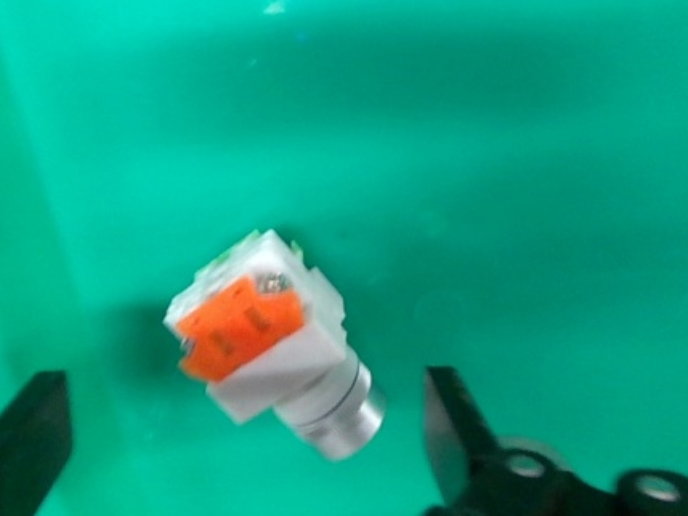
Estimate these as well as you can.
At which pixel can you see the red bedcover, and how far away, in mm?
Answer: Can't see any red bedcover
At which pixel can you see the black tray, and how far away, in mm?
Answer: Not in view
